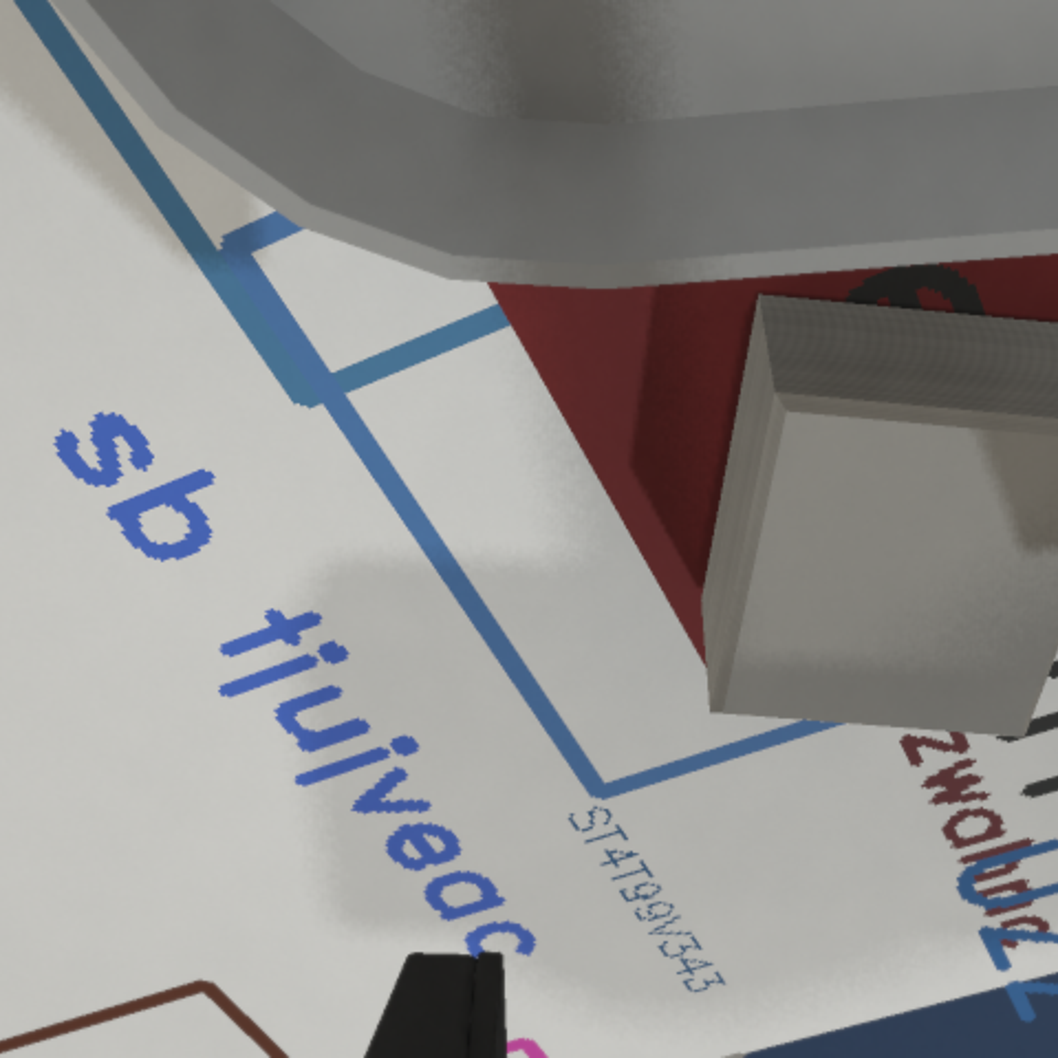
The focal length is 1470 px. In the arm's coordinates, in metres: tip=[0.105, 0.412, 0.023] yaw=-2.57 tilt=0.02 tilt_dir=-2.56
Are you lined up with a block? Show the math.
Block: pixel (909, 514)
Going straight down, the gripper lands at: (804, 607)
Gap right in the image ≈ 0.005 m
Gap up in the image ≈ 0.030 m
Image right, in the arm's axes = (cos(yaw), sin(yaw)) = (cos(-2.57), sin(-2.57)) = (-0.841, -0.541)
Image up, in the arm's axes = (-sin(yaw), cos(yaw)) = (0.541, -0.841)
Move = gap right × image right + gap up × image up = 0.005 × (-0.841, -0.541) + 0.030 × (0.541, -0.841) = (0.012, -0.028) m
New position = tip + move = (0.105, 0.412) + (0.012, -0.028) = (0.117, 0.384) m
Distance to move = √(0.012² + (-0.028)²) = 0.030 m
Lined up (within 0.02 m)? 0.030 ≥ 0.02, so no
